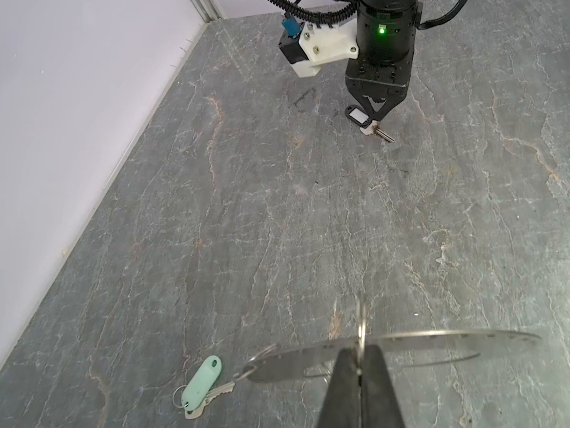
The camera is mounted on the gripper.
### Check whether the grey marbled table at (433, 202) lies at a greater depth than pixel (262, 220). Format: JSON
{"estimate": false}

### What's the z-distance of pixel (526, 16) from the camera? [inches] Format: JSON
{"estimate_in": 15.0}

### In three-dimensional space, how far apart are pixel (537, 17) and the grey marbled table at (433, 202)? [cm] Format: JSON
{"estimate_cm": 32.5}

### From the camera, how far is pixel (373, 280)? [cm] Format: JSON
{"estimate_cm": 32.1}

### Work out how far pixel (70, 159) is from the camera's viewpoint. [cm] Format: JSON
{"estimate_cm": 56.1}

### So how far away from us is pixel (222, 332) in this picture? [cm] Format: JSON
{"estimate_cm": 37.3}

